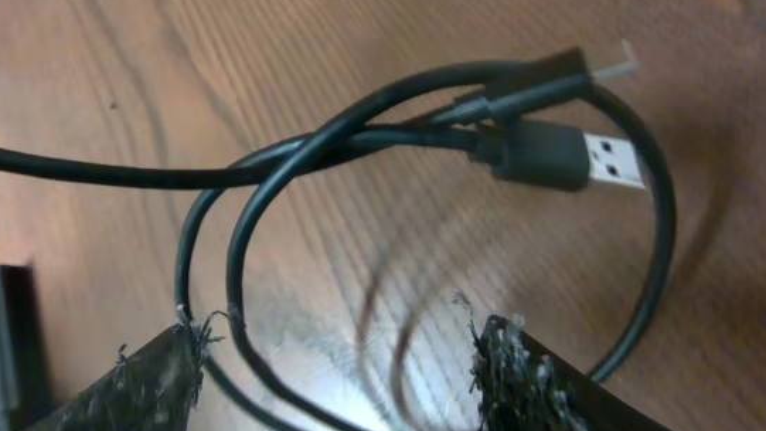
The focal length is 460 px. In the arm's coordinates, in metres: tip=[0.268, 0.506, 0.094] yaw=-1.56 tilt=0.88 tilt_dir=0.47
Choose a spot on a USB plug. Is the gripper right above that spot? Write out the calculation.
USB plug: at (569, 158)
Going straight down, the gripper lands at: (445, 365)
Offset right in the picture ≈ 0.052 m
Offset up in the picture ≈ 0.043 m
Picture right, in the arm's axes = (cos(yaw), sin(yaw)) = (cos(-1.56), sin(-1.56)) = (0.011, -1.000)
Picture up, in the arm's axes = (-sin(yaw), cos(yaw)) = (1.000, 0.011)
Move = offset right * picture right + offset up * picture up = 0.052 * (0.011, -1.000) + 0.043 * (1.000, 0.011) = (0.044, -0.052) m
Target = tip + move = (0.268, 0.506) + (0.044, -0.052) = (0.312, 0.454) m
Distance to move = sqrt(0.044^2 + (-0.052)^2) = 0.068 m
Lined up (within 0.02 m)? 0.068 >= 0.02, so no
